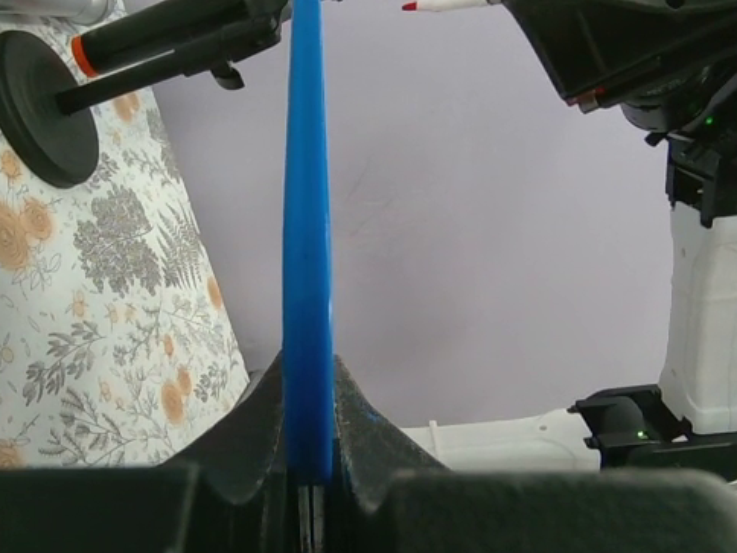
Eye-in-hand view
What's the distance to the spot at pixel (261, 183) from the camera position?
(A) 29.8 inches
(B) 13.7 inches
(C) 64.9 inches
(A)
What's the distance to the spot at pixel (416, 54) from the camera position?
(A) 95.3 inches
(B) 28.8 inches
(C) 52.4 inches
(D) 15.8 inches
(B)
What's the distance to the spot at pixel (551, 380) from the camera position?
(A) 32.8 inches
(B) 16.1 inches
(A)
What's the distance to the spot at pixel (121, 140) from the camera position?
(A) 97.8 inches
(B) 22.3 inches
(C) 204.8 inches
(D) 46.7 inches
(B)
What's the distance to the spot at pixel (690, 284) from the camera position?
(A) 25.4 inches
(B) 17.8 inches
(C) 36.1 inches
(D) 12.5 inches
(B)
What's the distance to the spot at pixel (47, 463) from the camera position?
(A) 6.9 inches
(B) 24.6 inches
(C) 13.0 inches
(C)
